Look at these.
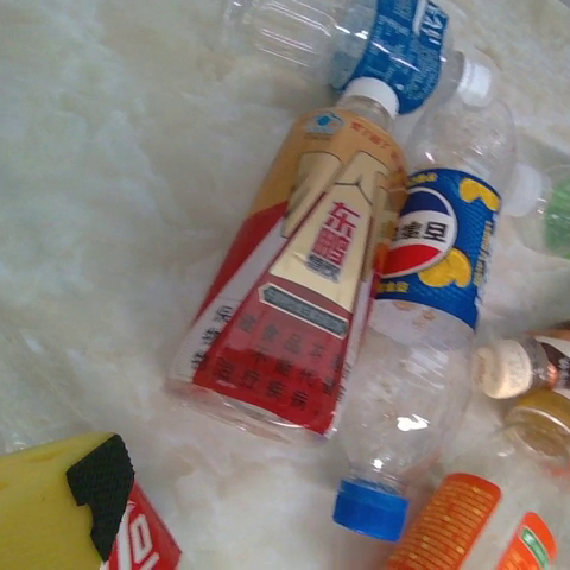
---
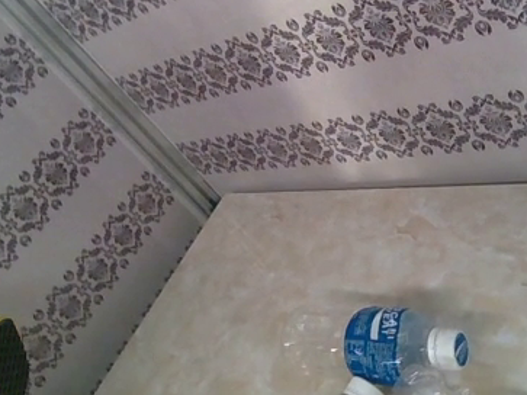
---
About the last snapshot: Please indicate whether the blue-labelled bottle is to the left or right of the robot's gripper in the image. Right
